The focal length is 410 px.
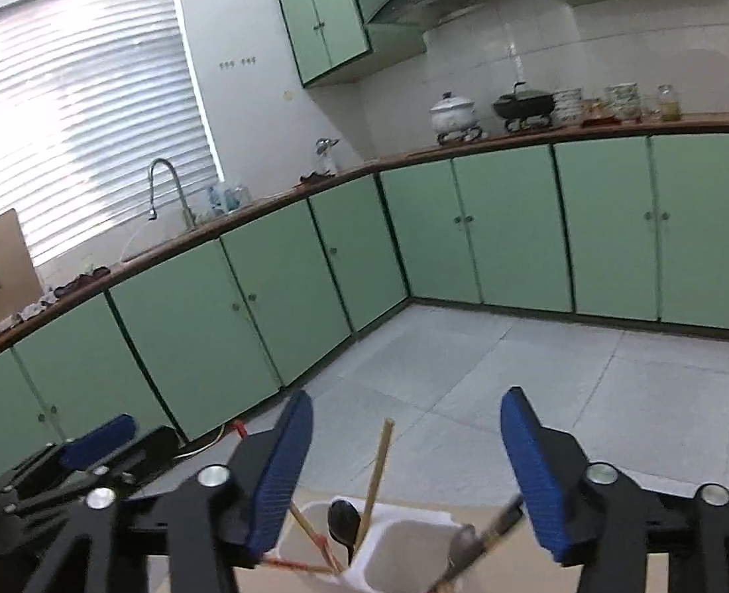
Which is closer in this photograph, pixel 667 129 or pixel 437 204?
pixel 667 129

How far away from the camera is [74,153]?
59.14 inches

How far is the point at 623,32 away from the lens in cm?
123.6

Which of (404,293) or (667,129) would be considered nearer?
(667,129)

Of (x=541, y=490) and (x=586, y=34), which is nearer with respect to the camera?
(x=541, y=490)

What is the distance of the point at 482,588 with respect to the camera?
0.302 meters

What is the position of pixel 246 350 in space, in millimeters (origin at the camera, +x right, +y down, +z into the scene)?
(-479, 218, 1597)

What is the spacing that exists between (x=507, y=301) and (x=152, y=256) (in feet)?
4.905

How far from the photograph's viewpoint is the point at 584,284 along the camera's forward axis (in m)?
1.434

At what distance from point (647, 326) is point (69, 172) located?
102.89 inches

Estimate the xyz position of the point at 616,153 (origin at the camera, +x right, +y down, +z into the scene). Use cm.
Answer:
(83.1, -48.1, 110.9)

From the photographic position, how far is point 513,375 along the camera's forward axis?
1.385 metres

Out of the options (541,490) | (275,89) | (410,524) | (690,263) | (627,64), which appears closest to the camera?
(541,490)

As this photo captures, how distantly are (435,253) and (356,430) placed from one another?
3.180 feet

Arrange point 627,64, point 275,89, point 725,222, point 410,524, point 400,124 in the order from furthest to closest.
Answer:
1. point 400,124
2. point 275,89
3. point 627,64
4. point 725,222
5. point 410,524

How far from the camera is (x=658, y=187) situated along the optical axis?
104.6cm

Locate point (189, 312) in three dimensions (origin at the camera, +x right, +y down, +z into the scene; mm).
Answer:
(-666, 63, 1449)

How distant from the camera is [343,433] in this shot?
1403 millimetres

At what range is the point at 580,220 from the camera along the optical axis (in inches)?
52.40

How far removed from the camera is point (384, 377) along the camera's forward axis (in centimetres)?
165.7

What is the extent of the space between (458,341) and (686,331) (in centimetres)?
97.5

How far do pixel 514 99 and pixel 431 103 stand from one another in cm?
85.8

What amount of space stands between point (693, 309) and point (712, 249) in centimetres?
25.0
